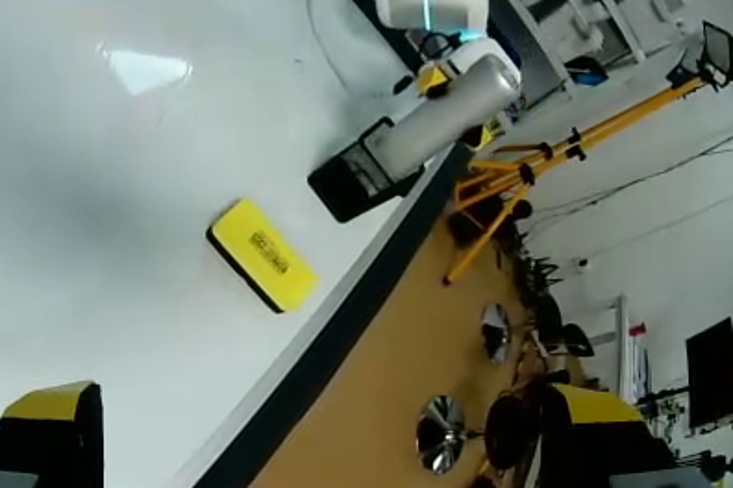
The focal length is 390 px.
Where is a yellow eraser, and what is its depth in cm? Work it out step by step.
Location: (245, 237)
Endpoints: (224, 214), (302, 300)
Size in the image = √((302 - 224)² + (300 - 214)²) = 116 px
Physical size ≈ 10.9 cm
Distance = focal length · physical size / size in the image = 390 · 10.9 / 116 = 36.6 cm
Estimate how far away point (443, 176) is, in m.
0.674
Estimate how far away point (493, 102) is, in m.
0.317
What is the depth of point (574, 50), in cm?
145.9
